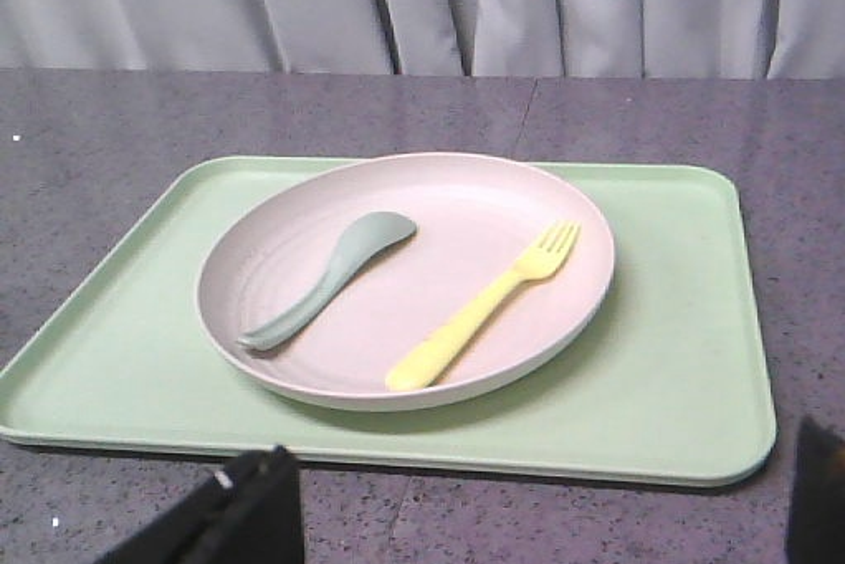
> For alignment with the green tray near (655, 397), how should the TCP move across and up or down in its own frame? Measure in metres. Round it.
right: 0.06 metres, then down: 0.12 metres
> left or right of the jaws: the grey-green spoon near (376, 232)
left
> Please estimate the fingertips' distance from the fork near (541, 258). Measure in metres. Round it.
approximately 0.36 metres
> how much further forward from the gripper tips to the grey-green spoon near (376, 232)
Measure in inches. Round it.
approximately 15 inches
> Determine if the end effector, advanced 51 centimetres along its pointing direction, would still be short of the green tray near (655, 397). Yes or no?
no
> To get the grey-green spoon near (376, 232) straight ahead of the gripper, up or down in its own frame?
down
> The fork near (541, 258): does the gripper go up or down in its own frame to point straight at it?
down
